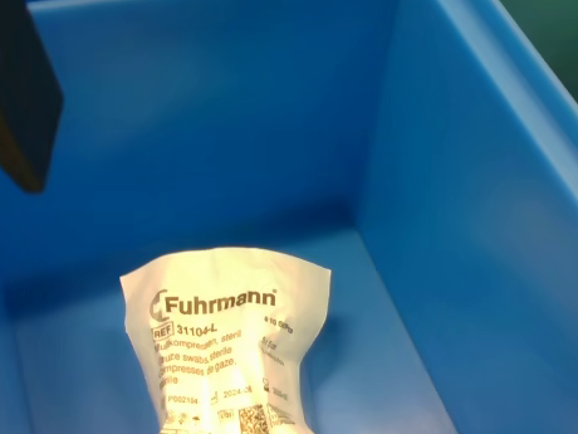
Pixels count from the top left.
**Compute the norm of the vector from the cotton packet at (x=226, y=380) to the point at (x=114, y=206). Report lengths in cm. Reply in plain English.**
Looks like 7.9 cm.

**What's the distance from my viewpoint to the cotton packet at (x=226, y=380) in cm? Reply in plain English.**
It's 21.1 cm away.

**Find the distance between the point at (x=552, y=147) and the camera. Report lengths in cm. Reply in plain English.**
That's 17.6 cm.

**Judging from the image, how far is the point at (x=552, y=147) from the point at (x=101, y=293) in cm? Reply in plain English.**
They're about 16.8 cm apart.

